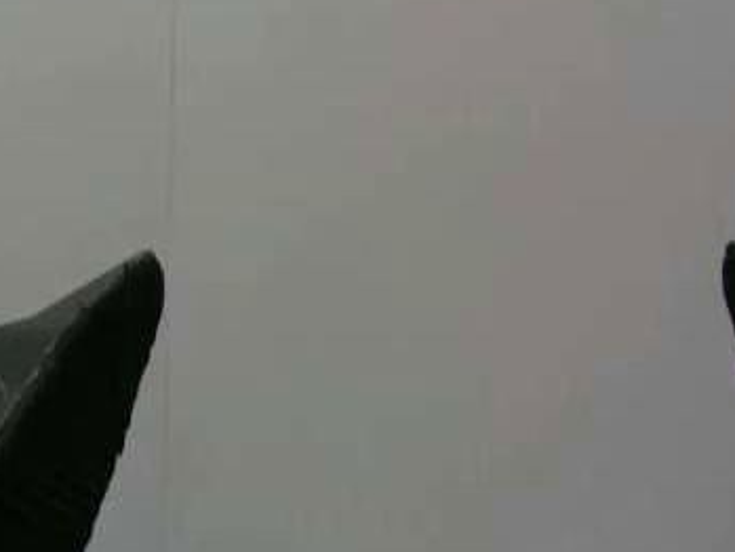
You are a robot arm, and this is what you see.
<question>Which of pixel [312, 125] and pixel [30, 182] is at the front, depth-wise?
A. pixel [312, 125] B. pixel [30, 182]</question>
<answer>A</answer>
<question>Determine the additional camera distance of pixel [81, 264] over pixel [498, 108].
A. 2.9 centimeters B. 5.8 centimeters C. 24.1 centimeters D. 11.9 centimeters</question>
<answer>D</answer>
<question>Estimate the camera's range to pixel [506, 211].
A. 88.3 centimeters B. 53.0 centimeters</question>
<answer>B</answer>
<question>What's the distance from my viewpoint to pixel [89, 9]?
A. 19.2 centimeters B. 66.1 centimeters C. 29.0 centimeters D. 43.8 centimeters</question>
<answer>B</answer>
